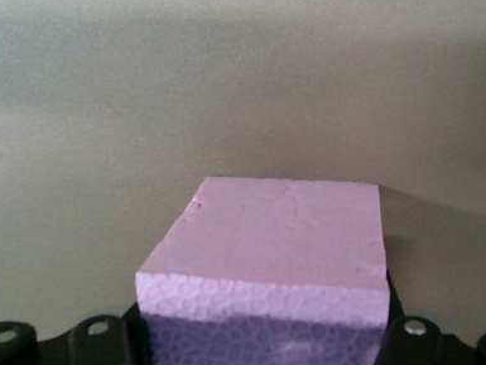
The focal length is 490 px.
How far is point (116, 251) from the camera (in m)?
0.182
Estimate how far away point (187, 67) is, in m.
0.161
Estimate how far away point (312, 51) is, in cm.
15.6
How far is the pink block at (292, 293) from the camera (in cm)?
11.4
